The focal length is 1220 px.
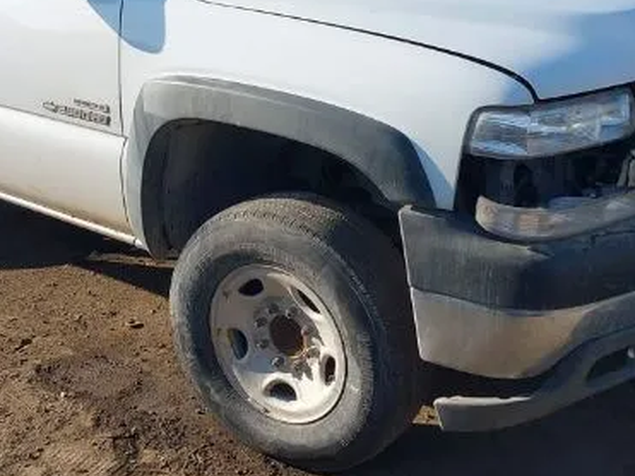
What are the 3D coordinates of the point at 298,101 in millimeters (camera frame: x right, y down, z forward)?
(-50, -358, 3197)

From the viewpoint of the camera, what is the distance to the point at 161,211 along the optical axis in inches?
150

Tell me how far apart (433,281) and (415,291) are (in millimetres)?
77

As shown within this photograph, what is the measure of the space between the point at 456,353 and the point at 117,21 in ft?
4.79

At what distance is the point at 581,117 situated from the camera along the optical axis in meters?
2.95

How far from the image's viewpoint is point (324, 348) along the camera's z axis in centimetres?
348

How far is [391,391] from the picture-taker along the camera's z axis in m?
3.30

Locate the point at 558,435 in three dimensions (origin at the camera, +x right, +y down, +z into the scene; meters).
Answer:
(0.73, 0.60, 3.84)

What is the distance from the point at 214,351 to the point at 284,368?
9.1 inches

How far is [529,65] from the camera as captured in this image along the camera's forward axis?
2.89 m

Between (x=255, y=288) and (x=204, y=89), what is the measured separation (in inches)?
24.0

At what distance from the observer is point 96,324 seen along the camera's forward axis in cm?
468

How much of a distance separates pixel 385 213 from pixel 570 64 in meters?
0.89

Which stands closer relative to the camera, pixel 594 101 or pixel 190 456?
pixel 594 101

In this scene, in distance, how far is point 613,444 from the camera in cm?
377

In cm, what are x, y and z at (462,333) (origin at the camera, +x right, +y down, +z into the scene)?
(36, 23, 308)

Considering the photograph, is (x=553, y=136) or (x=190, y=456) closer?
(x=553, y=136)

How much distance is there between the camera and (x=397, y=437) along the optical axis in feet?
11.6

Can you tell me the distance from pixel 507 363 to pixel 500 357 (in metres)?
0.03

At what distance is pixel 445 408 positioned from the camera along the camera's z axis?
3.20 metres
